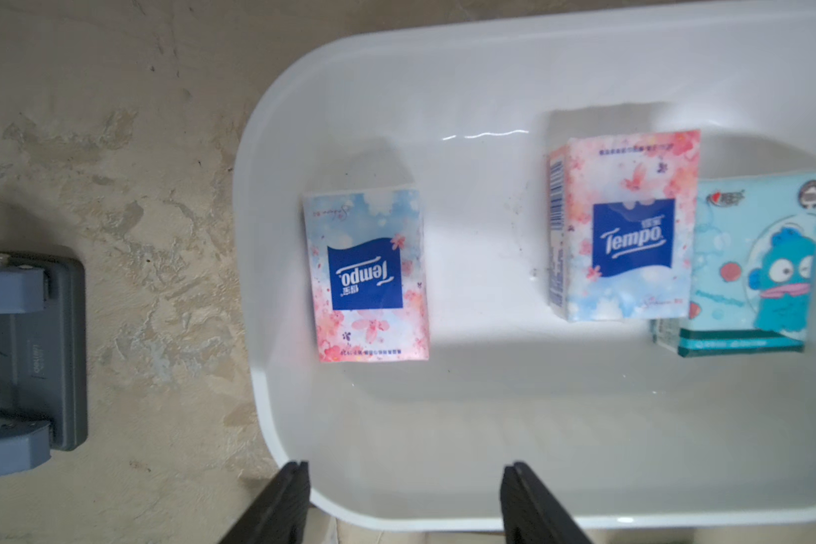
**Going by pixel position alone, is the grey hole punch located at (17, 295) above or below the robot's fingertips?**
above

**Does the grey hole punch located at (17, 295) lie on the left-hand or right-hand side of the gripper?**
left

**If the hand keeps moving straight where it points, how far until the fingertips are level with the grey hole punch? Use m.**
0.077 metres

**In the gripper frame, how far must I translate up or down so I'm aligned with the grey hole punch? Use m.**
0.014 metres up

